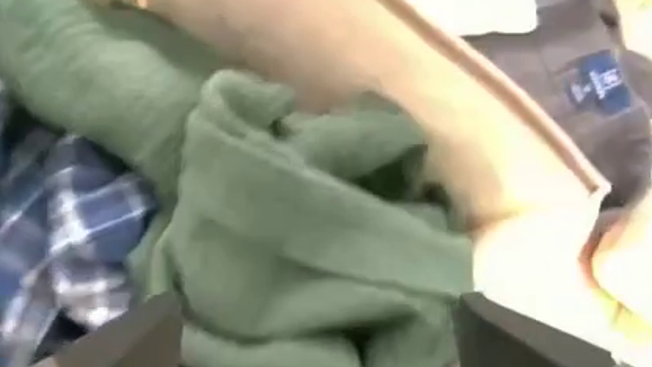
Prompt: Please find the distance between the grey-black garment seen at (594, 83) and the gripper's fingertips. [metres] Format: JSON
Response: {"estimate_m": 0.348}

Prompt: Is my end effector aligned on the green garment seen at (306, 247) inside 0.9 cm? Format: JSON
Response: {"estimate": false}

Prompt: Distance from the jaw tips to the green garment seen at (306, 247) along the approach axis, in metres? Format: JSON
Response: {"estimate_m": 0.093}

